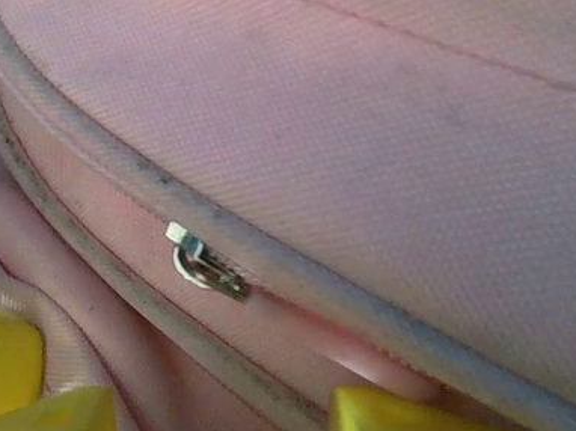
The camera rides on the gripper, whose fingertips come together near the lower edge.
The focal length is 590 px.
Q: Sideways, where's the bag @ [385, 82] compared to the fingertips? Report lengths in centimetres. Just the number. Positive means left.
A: -1.8
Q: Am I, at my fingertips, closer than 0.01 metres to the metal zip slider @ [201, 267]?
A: no
